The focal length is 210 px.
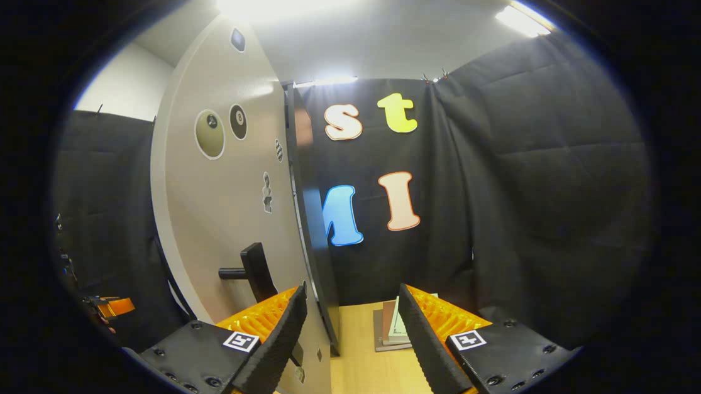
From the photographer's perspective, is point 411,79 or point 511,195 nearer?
point 511,195

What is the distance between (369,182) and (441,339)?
0.901 meters

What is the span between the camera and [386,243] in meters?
0.947

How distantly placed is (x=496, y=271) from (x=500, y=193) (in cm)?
38.9

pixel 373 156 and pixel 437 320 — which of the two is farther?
pixel 373 156

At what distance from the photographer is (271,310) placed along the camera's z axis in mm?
99

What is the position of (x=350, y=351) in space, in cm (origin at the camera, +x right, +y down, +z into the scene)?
(0.0, 62.7, 52.0)

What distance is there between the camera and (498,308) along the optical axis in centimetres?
59.6

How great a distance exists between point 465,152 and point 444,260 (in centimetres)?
64.2

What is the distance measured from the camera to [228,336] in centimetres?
5.7

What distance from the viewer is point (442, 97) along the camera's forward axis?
0.953m

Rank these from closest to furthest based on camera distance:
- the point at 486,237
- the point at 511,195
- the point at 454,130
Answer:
the point at 511,195 < the point at 486,237 < the point at 454,130

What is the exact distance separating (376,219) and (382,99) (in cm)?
75.4

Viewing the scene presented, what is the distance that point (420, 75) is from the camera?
106.3 centimetres

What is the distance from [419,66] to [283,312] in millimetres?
1428

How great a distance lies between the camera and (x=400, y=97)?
102.8 cm

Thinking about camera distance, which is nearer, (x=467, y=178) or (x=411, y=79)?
(x=467, y=178)

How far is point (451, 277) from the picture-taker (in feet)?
3.000

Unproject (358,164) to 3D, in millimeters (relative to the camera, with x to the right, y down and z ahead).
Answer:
(39, -174, 949)

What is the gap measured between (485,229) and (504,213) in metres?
0.132

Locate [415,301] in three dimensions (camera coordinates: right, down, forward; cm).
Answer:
(4.3, 7.7, 11.1)

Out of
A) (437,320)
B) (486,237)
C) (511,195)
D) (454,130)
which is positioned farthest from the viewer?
(454,130)

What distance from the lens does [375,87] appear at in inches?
39.94
